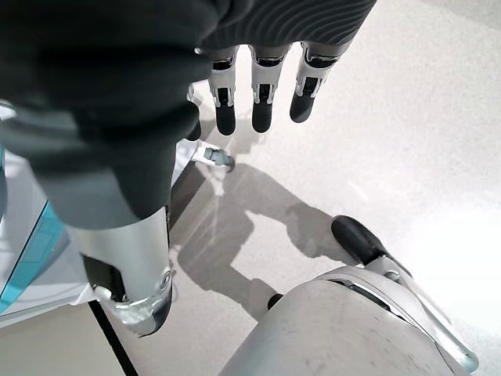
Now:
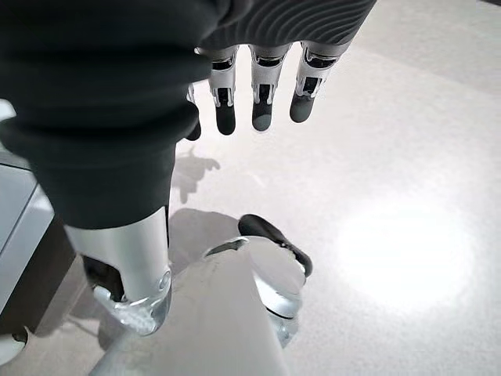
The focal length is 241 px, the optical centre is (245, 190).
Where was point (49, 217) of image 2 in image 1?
hidden
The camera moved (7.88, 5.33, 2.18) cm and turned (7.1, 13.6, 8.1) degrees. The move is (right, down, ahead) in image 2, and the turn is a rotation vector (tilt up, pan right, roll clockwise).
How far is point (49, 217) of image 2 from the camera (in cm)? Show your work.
In image 1: hidden, so can't triangulate
Depth by eye ≈ 55.7 cm
